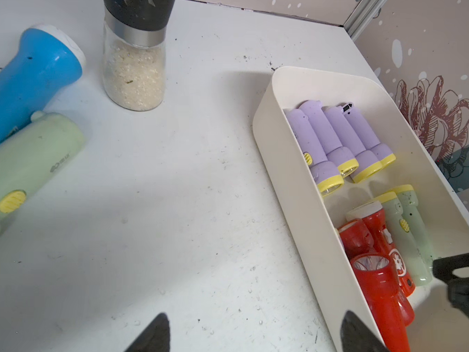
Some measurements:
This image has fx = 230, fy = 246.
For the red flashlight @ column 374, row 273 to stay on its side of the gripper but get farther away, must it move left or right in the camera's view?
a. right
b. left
a. right
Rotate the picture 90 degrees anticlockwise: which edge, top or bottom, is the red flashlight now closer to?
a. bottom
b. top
b. top
